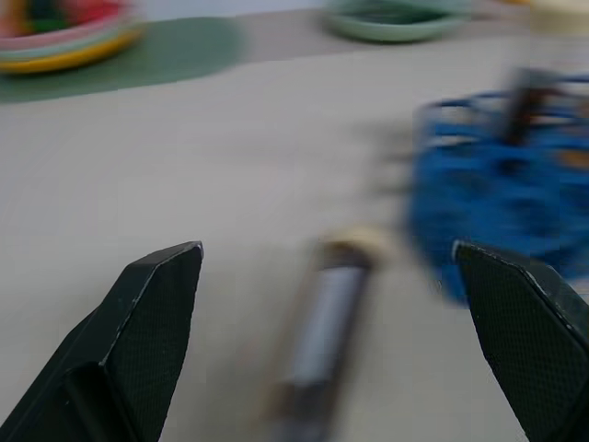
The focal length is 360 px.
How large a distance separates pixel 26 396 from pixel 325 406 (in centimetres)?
11.0

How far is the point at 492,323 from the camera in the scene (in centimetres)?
8.3

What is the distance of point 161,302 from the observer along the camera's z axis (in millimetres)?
75

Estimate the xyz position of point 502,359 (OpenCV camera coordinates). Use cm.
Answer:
(4.5, 3.0, 7.9)

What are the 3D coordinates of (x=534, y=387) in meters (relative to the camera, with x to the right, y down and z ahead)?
(0.046, 0.032, 0.069)

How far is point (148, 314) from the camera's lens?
6.9 centimetres

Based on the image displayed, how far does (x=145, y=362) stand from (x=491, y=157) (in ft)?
0.70

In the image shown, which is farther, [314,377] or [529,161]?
[529,161]

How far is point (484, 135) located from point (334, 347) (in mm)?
160

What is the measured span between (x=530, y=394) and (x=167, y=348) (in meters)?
0.07

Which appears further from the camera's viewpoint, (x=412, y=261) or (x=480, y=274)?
(x=412, y=261)

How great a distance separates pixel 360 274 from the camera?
0.586 feet

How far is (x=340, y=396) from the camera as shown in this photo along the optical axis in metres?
0.16

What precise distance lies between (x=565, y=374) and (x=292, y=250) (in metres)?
0.16

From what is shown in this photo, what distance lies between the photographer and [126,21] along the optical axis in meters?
0.44

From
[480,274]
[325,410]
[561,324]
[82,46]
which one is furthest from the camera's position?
[82,46]

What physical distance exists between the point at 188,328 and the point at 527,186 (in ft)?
0.64

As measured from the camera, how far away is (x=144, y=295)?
0.07 metres

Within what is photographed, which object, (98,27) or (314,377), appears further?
(98,27)

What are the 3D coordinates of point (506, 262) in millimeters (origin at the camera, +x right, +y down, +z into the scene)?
(45, 9, 78)

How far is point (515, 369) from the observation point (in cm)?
7.5

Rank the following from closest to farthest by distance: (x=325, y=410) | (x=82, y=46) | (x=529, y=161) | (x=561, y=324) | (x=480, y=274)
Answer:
(x=561, y=324) → (x=480, y=274) → (x=325, y=410) → (x=529, y=161) → (x=82, y=46)

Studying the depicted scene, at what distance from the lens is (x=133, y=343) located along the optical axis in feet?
0.21
